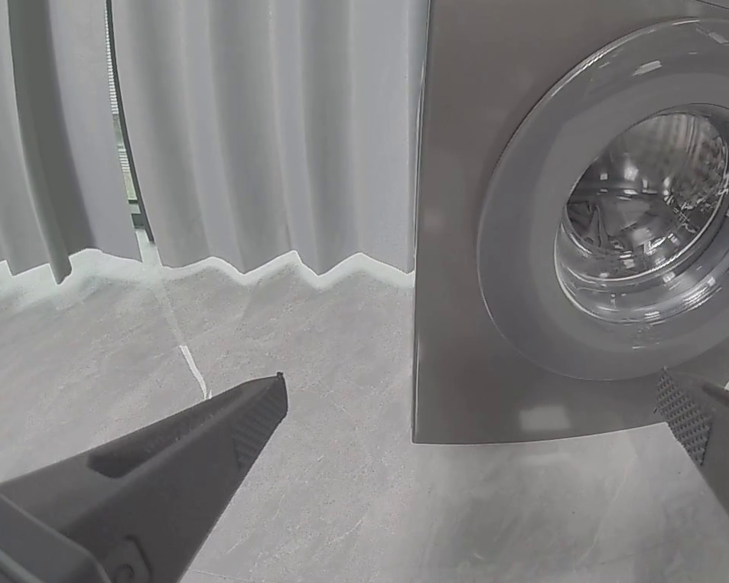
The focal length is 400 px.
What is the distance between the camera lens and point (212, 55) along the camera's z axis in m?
0.75

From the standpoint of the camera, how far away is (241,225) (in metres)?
1.02

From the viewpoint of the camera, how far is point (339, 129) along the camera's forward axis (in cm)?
87.0

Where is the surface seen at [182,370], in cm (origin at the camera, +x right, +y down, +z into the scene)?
(-39.2, 18.0, 87.0)

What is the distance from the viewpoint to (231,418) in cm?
9.7

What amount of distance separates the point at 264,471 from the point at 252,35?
0.85 m

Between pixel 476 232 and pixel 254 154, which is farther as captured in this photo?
pixel 254 154

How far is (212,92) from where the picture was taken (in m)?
0.80

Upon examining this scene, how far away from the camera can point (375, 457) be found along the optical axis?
0.71 meters

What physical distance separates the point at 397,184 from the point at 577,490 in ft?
2.39

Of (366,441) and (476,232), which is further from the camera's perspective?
(366,441)

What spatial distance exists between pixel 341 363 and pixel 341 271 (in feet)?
1.06

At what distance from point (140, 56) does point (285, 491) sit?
0.92m

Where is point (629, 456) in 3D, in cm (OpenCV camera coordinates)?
(45.8, 33.5, 63.0)

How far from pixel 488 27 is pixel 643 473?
0.76 m

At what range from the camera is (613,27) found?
0.25 m

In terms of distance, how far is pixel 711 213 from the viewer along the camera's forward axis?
0.43 m

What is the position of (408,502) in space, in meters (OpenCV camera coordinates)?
(0.058, 0.348, 0.642)

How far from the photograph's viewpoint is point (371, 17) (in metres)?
0.69

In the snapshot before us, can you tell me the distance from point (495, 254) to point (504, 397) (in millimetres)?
298

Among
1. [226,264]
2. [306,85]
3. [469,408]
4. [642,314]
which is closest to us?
[642,314]

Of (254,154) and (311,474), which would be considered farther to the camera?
(254,154)

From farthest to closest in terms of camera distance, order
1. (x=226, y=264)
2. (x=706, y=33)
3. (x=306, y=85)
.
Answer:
1. (x=226, y=264)
2. (x=306, y=85)
3. (x=706, y=33)
